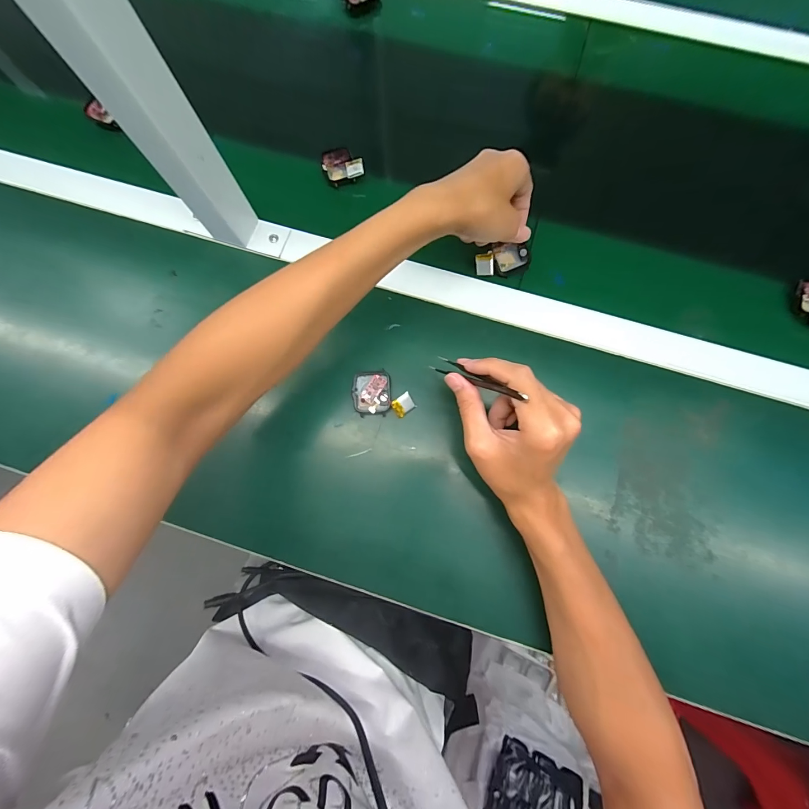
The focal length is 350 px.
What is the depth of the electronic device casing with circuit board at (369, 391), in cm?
35.9
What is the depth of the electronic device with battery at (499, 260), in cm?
37.9
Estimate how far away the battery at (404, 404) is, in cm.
35.5
